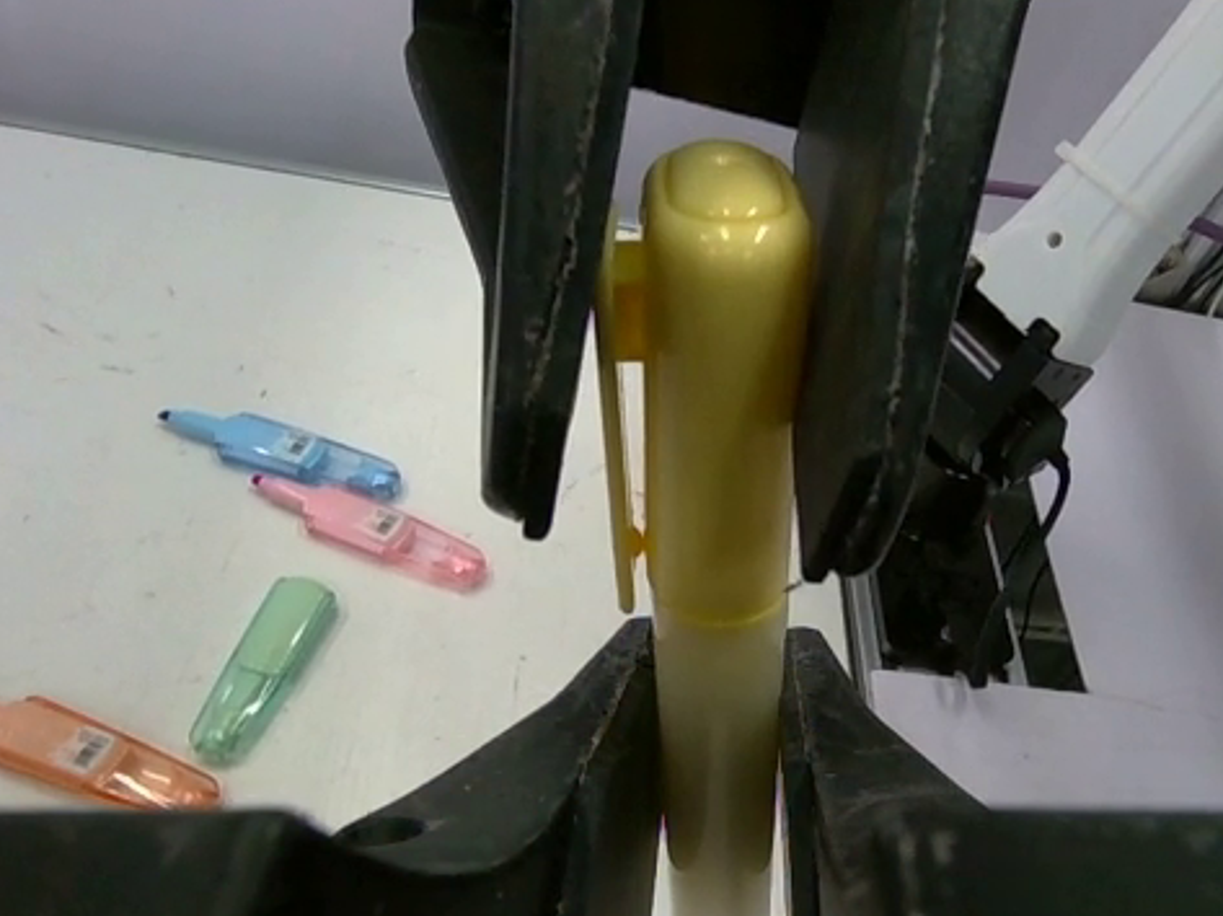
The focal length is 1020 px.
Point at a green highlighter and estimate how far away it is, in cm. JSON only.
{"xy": [296, 617], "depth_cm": 43.0}
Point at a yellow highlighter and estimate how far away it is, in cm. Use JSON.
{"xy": [704, 298], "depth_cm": 8.4}
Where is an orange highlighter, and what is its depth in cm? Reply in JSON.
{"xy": [37, 738], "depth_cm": 37.3}
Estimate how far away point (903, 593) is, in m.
0.528
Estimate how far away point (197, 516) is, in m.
0.462
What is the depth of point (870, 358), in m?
0.074
